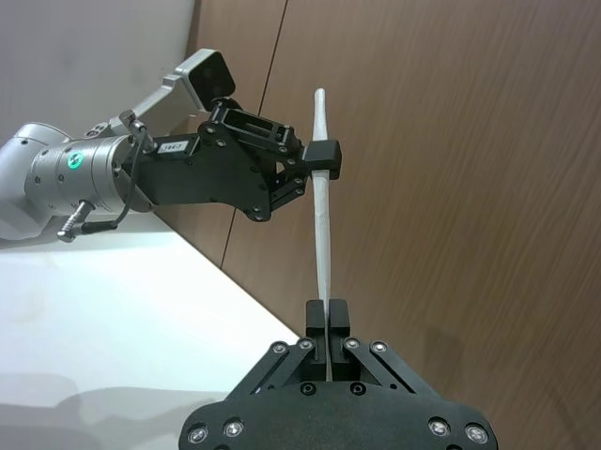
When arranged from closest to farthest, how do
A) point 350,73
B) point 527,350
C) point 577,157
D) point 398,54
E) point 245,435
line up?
1. point 245,435
2. point 577,157
3. point 527,350
4. point 398,54
5. point 350,73

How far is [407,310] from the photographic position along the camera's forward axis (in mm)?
505

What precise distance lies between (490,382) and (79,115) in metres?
0.943

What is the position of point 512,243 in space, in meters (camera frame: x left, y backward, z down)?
(-0.238, -0.415, 0.020)

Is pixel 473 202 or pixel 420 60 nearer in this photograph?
pixel 473 202

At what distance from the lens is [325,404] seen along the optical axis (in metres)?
0.105

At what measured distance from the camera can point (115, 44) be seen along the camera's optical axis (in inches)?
32.32

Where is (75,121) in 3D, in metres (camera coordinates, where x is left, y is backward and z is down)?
(0.518, -0.836, -0.238)

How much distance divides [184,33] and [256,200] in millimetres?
843

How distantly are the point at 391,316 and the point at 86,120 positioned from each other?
798 mm

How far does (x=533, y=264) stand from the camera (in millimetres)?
400

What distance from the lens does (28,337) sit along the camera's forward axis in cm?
47.1

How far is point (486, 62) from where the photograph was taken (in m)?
0.434

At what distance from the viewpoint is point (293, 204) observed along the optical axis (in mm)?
659

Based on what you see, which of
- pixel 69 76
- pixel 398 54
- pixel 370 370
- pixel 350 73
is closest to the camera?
pixel 370 370

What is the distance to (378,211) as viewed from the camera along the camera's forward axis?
53.7 cm

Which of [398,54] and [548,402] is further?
[398,54]

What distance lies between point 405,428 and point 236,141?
0.165 meters

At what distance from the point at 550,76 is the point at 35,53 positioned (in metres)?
0.899

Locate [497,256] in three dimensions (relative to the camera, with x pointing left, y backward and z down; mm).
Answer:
(-226, -426, 36)

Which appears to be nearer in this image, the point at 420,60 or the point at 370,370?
the point at 370,370

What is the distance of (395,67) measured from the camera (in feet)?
1.698

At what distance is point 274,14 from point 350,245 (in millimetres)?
467
